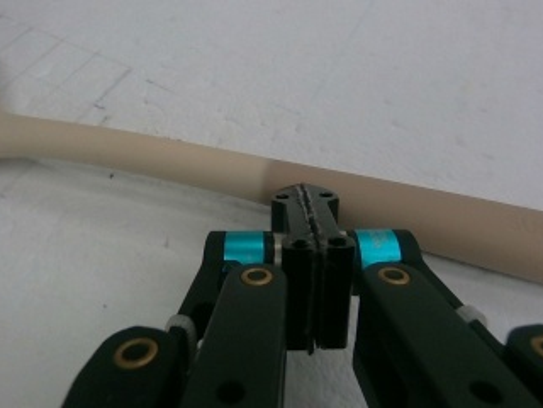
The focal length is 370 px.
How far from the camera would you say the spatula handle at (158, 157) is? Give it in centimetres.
11.4 cm.

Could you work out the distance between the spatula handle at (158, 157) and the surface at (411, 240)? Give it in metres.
0.077 m.

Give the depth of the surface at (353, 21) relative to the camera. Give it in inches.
6.8 in.

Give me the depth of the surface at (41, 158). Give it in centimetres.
12.8 cm.

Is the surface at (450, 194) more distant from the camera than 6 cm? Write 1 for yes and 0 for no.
1

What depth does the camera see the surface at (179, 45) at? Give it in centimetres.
16.1 cm.

